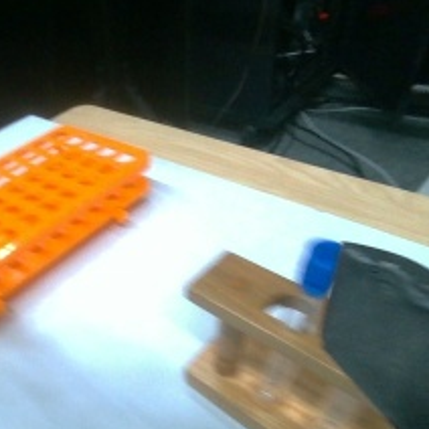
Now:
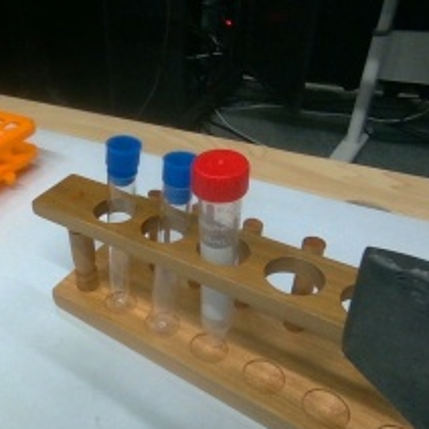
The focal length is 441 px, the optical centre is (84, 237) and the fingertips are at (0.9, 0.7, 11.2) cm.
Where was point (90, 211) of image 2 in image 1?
[256, 308]
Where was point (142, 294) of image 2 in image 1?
[302, 395]
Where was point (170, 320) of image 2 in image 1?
out of view
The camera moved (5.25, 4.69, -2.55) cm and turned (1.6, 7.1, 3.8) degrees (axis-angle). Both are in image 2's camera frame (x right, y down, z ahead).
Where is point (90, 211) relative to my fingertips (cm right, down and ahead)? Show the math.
In image 1: (256, 308)
Lens distortion: small
With the camera's turn undone = (256, 308) rotated by (-1.6, -7.1, -3.8) degrees = (201, 308)
Shift in x = 201 − 90 = 111 px
Pixels from centre = 201 − 84 = 117 px
Depth = (focal length × move right − pixels from centre × move ahead) / shift = (441 × 5.25 − 117 × (-2.55)) / 111 = (2315.25 − (-298.35)) / 111 = 2613.6 / 111 = 23.5 cm
Right of the camera = (x − centre x) × depth / focal length = (90 − 84) × 23.5 / 441 = 0.3 cm
Down from the camera = (y − centre y) × depth / focal length = (211 − 237) × 23.5 / 441 = -1.4 cm
Offset = (right, down, depth) − fingertips = (0.3, -1.4, 23.5) − (0.9, 0.7, 11.2) = (-0.6, -2.1, 12.3) cm
Between the fingers? no
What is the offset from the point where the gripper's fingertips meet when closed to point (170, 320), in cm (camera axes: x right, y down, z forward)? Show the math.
In image 1: out of view, so can't triangulate
Estimated depth ≈ 24.6 cm
Right of the camera = (x − centre x) × depth / focal length = (170 − 84) × 24.6 / 441 = 4.8 cm
Down from the camera = (y − centre y) × depth / focal length = (320 − 237) × 24.6 / 441 = 4.6 cm
Offset = (right, down, depth) − fingertips = (4.8, 4.6, 24.6) − (0.9, 0.7, 11.2) = (3.9, 3.9, 13.4) cm
Between the fingers? no
